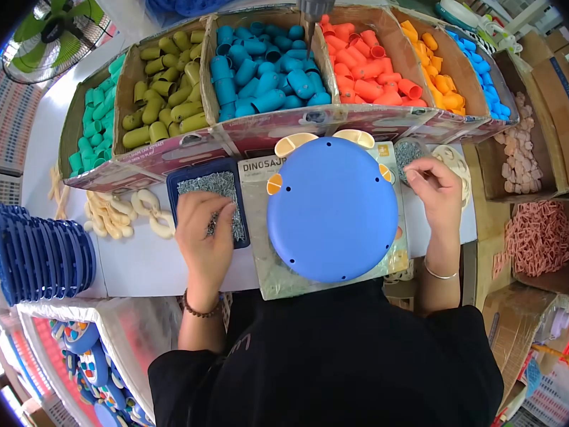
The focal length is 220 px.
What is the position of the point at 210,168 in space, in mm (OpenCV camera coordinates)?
(-105, -64, 294)

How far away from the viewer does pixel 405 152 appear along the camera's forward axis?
30.3cm

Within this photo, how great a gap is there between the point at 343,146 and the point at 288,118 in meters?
0.068

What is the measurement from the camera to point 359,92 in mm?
219

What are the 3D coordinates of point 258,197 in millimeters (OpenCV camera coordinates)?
(-32, -20, 267)

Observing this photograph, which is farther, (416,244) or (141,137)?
(416,244)

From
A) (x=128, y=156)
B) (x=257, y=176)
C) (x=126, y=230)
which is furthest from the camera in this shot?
(x=126, y=230)

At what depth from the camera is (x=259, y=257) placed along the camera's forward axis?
26.8 centimetres

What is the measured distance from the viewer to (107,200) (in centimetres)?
31.1

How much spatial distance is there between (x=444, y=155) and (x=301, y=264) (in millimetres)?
348

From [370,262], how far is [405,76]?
10.36 inches

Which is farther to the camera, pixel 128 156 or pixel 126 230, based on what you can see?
pixel 126 230

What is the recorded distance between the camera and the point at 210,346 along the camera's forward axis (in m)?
0.269

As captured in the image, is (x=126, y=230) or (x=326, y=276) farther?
(x=126, y=230)

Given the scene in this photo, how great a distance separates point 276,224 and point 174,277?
233mm

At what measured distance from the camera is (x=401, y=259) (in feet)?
0.886

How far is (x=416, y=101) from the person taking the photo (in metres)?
0.211

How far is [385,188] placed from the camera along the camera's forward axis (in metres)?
0.223

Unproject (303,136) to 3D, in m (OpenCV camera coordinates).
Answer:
(0.021, -0.087, 0.236)

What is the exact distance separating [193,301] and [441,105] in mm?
402

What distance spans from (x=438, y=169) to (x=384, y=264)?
0.478 feet

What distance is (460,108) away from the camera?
236 millimetres

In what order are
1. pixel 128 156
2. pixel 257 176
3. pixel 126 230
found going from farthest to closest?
pixel 126 230 > pixel 257 176 > pixel 128 156
